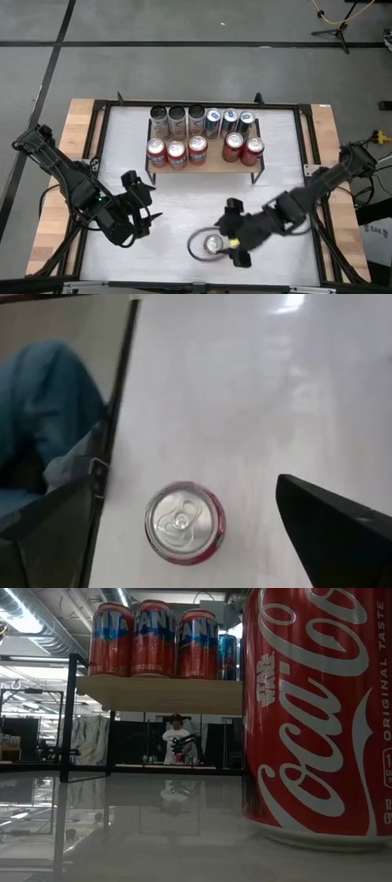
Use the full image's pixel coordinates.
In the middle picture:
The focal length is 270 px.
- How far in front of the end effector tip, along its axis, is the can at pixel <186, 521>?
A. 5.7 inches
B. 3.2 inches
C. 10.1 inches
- B
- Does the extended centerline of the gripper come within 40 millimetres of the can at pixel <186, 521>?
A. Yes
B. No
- B
